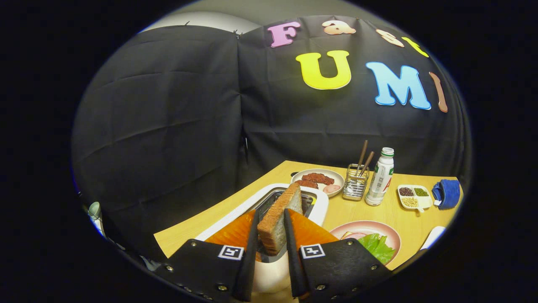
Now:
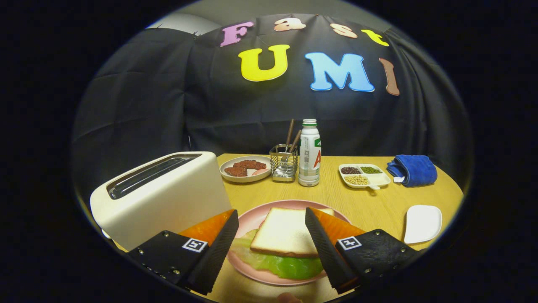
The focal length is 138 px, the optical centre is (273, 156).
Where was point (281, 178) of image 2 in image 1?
[351, 197]
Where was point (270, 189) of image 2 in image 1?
[342, 206]
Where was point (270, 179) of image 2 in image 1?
[340, 196]
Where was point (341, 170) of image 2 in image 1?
[399, 191]
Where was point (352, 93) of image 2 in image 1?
[412, 109]
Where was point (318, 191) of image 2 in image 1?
[380, 211]
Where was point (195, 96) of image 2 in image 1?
[253, 99]
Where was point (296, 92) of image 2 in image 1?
[360, 105]
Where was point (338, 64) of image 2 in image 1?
[399, 77]
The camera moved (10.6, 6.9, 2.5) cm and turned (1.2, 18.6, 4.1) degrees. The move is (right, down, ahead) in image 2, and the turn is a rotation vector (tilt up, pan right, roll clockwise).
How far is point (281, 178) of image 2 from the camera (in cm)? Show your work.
Same point in image 1: (351, 197)
Lens distortion: too large to triangulate
Estimated depth ≈ 40.0 cm
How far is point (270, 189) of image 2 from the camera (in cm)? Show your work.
Same point in image 1: (342, 206)
Lens distortion: too large to triangulate
Estimated depth ≈ 37.0 cm
